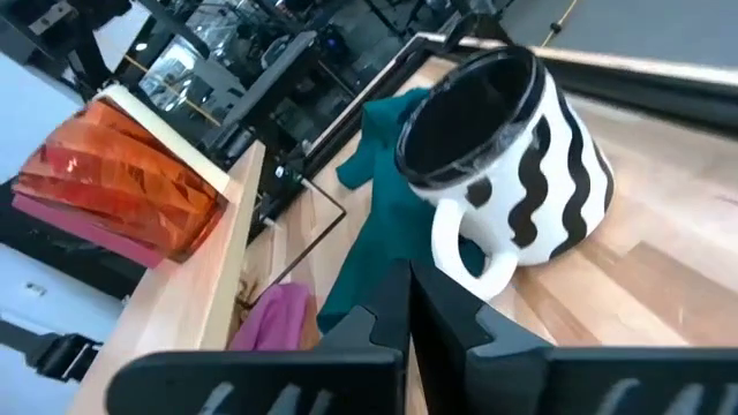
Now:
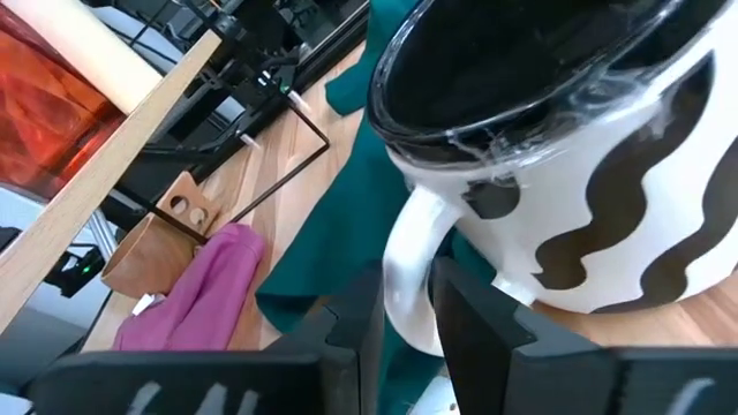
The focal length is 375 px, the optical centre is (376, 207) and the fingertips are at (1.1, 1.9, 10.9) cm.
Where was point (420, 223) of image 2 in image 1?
[448, 219]
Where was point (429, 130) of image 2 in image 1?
[442, 166]
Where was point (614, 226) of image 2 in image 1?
[537, 195]
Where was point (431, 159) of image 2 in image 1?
[446, 180]
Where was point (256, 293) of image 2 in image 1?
[317, 318]
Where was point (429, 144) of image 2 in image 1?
[443, 174]
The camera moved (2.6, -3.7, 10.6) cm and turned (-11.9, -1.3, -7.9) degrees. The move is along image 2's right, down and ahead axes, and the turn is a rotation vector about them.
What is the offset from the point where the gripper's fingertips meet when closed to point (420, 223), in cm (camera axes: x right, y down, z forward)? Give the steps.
Match in image 1: (448, 219)
Lens distortion: small
Corrected for the turn = (448, 219) rotated by (11.9, 1.3, 7.9) degrees = (461, 151)
Parallax in y = 151 - 223 = -72 px
Pixels from centre = 151 - 207 = -56 px
Depth = (focal length · move down - pixels from centre · move ahead) / parallax = (375 · (-3.7) - (-56) · 10.6) / (-72) = (-1387.5 - (-593.6)) / (-72) = -793.9 / (-72) = 11.0 cm
Right of the camera = (x - centre x) · depth / focal length = (420 - 376) · 11.0 / 375 = 1.3 cm
Down from the camera = (y - centre y) · depth / focal length = (223 - 207) · 11.0 / 375 = 0.5 cm
From the fingertips = (right, down, depth) - fingertips = (1.3, 0.5, 11.0) - (1.1, 1.9, 10.9) = (0.2, -1.4, 0.1) cm
Is that point where the fingertips would close? maybe
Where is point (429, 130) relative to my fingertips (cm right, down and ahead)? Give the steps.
Match in image 1: (442, 166)
Lens distortion: small, but the shift is too small to rely on once the turn is undone
Depth ≈ 8.9 cm
Right of the camera = (x - centre x) · depth / focal length = (429 - 376) · 8.9 / 375 = 1.3 cm
Down from the camera = (y - centre y) · depth / focal length = (130 - 207) · 8.9 / 375 = -1.8 cm
From the fingertips = (right, down, depth) - fingertips = (1.3, -1.8, 8.9) - (1.1, 1.9, 10.9) = (0.2, -3.7, -2.0) cm
Is that point where the fingertips would close? no
